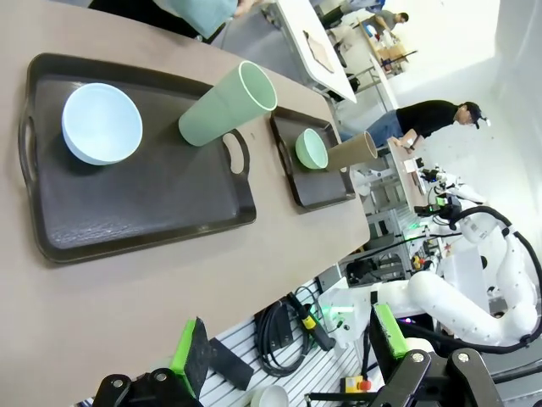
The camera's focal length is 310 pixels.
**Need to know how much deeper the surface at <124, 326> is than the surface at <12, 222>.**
10.1 cm.

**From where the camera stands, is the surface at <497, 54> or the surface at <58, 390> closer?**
The surface at <58, 390>.

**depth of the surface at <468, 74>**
339.3 cm.

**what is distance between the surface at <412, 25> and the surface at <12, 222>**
484.9 cm.

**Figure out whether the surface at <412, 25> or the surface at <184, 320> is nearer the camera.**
The surface at <184, 320>.

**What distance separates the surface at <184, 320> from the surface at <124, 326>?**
11.6 cm.

